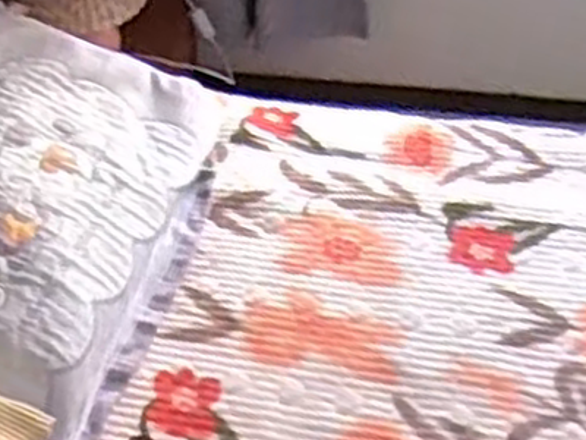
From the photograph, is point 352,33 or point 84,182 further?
point 352,33

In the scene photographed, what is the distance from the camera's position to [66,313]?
4.147 ft

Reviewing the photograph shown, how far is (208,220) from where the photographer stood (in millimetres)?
1494

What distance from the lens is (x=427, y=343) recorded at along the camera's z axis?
134.9cm

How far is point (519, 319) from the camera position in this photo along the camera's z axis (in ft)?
4.55

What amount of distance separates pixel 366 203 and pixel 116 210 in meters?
0.37

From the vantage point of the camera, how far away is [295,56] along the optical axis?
2094mm

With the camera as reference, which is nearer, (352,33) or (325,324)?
(325,324)

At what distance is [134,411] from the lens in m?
1.26

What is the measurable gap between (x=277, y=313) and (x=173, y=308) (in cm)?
13.7

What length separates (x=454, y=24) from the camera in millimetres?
2092

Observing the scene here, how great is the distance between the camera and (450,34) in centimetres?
210.3

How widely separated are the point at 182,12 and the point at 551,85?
0.73 metres

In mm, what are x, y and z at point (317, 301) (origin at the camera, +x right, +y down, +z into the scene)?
(31, 107, 1398)

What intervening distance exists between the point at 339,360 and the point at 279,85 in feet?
3.07

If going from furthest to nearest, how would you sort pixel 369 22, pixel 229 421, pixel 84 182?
pixel 369 22 → pixel 84 182 → pixel 229 421

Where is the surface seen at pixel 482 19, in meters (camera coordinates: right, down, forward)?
(0.367, -0.389, 2.088)

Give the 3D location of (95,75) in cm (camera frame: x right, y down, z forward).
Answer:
(-28.8, -21.2, 152.8)

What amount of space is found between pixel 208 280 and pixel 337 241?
18.7 cm

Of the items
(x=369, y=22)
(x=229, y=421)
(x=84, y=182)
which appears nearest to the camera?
(x=229, y=421)

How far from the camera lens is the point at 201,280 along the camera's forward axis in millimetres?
1421

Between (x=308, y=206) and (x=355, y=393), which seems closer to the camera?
(x=355, y=393)

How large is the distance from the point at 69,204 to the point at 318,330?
14.14 inches
